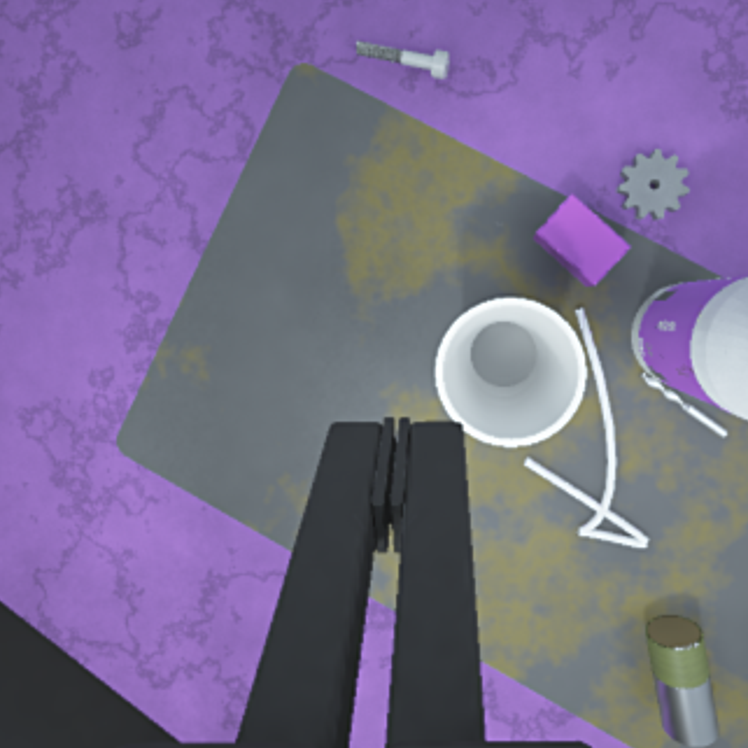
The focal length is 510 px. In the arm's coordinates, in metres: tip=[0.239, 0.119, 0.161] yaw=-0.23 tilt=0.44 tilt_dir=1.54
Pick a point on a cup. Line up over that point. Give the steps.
Cup: pixel (511, 371)
Going straight down, the gripper lands at: (442, 371)
Error right in the image ≈ 0.035 m
Error up in the image ≈ -0.011 m
Image right, in the arm's axes = (cos(yaw), sin(yaw)) = (cos(-0.23), sin(-0.23)) = (0.974, -0.228)
Image up, in the arm's axes = (-sin(yaw), cos(yaw)) = (0.228, 0.974)
Move = error right × image right + error up × image up = 0.035 × (0.974, -0.228) + (-0.011) × (0.228, 0.974) = (0.032, -0.019) m
Target = tip + move = (0.239, 0.119) + (0.032, -0.019) = (0.271, 0.100) m
Length of the move = √(0.032² + (-0.019)²) = 0.037 m
Lined up before the move (within 0.02 m)? 0.037 ≥ 0.02, so no
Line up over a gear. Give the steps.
Gear: pixel (662, 182)
Going straight down, the gripper lands at: (442, 371)
Error right in the image ≈ 0.126 m
Error up in the image ≈ 0.103 m
Image right, in the arm's axes = (cos(yaw), sin(yaw)) = (cos(-0.23), sin(-0.23)) = (0.974, -0.228)
Image up, in the arm's axes = (-sin(yaw), cos(yaw)) = (0.228, 0.974)
Move = error right × image right + error up × image up = 0.126 × (0.974, -0.228) + 0.103 × (0.228, 0.974) = (0.146, 0.072) m
Target = tip + move = (0.239, 0.119) + (0.146, 0.072) = (0.385, 0.191) m
Length of the move = √(0.146² + 0.072²) = 0.163 m
Lined up before the move (within 0.02 m)? 0.163 ≥ 0.02, so no
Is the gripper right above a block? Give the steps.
Block: pixel (581, 241)
Going straight down, the gripper lands at: (442, 371)
Error right in the image ≈ 0.075 m
Error up in the image ≈ 0.068 m
Image right, in the arm's axes = (cos(yaw), sin(yaw)) = (cos(-0.23), sin(-0.23)) = (0.974, -0.228)
Image up, in the arm's axes = (-sin(yaw), cos(yaw)) = (0.228, 0.974)
Move = error right × image right + error up × image up = 0.075 × (0.974, -0.228) + 0.068 × (0.228, 0.974) = (0.089, 0.049) m
Target = tip + move = (0.239, 0.119) + (0.089, 0.049) = (0.328, 0.168) m
Length of the move = √(0.089² + 0.049²) = 0.102 m
Lined up (within 0.02 m)? 0.102 ≥ 0.02, so no
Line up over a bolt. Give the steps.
Bolt: pixel (408, 57)
Going straight down, the gripper lands at: (442, 371)
Error right in the image ≈ -0.027 m
Error up in the image ≈ 0.183 m
Image right, in the arm's axes = (cos(yaw), sin(yaw)) = (cos(-0.23), sin(-0.23)) = (0.974, -0.228)
Image up, in the arm's axes = (-sin(yaw), cos(yaw)) = (0.228, 0.974)
Move = error right × image right + error up × image up = -0.027 × (0.974, -0.228) + 0.183 × (0.228, 0.974) = (0.015, 0.184) m
Target = tip + move = (0.239, 0.119) + (0.015, 0.184) = (0.254, 0.303) m
Length of the move = √(0.015² + 0.184²) = 0.185 m
Lined up before the move (within 0.02 m)? 0.185 ≥ 0.02, so no
